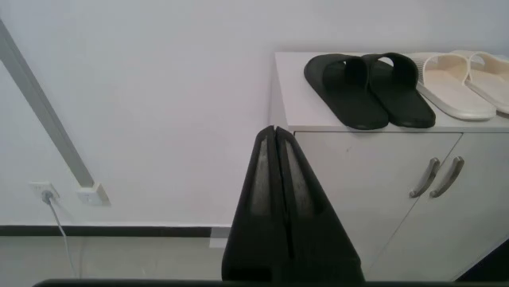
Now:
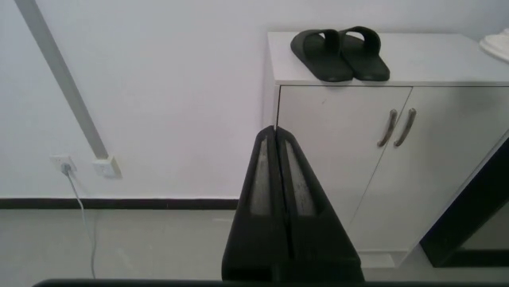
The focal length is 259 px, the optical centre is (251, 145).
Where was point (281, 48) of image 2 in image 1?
[292, 74]
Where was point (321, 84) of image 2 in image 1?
[347, 130]
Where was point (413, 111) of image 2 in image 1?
[460, 159]
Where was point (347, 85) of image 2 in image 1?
[380, 131]
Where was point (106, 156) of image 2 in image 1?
[91, 184]
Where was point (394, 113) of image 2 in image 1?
[435, 162]
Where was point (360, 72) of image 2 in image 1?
[398, 116]
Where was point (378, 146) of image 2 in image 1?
[411, 196]
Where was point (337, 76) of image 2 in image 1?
[368, 122]
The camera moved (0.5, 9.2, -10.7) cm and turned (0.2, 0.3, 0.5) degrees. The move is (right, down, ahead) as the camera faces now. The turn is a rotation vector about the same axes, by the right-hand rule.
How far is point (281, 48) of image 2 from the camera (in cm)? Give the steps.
Match in image 1: (292, 74)
Lens distortion: small
Corrected for the turn = (292, 74) rotated by (-0.2, -0.3, -0.5) degrees = (290, 75)
Shift in y = 75 - 48 = 27 px
Pixels from centre = 75 - 145 = -70 px
Depth = (focal length × move down - pixels from centre × move ahead) / shift = (259 × 9.2 - (-70) × (-10.7)) / 27 = (2382.8 - 749) / 27 = 1633.8 / 27 = 60.5 cm
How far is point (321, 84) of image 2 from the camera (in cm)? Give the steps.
Match in image 1: (347, 130)
Lens distortion: small
Corrected for the turn = (347, 130) rotated by (-0.2, -0.3, -0.5) degrees = (345, 130)
Shift in y = 130 - 84 = 46 px
Pixels from centre = 130 - 145 = -15 px
Depth = (focal length × move down - pixels from centre × move ahead) / shift = (259 × 9.2 - (-15) × (-10.7)) / 46 = (2382.8 - 160.5) / 46 = 2222.3 / 46 = 48.3 cm
